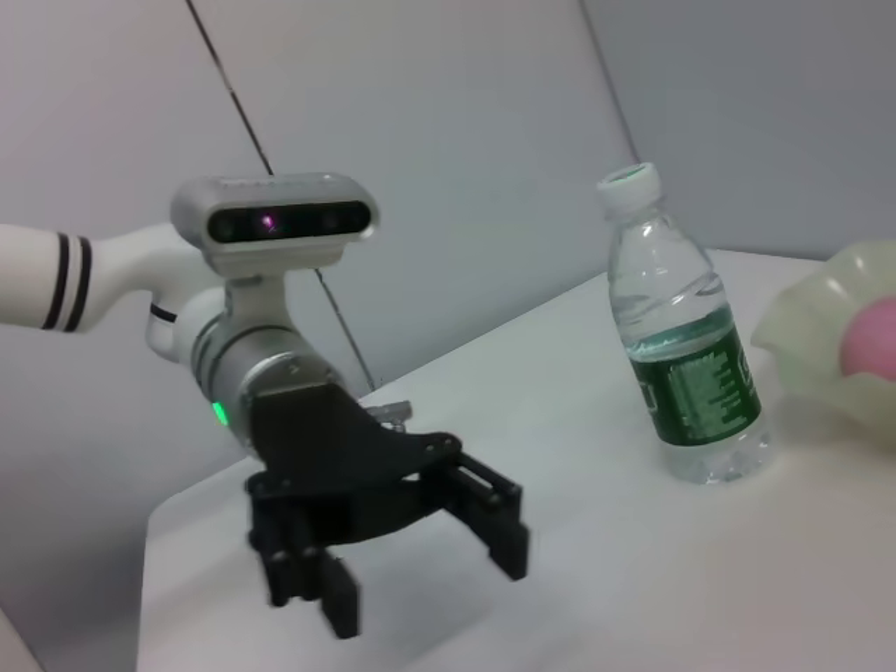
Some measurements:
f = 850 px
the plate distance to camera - 0.513 m.
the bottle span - 0.179 m.
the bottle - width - 0.059 m.
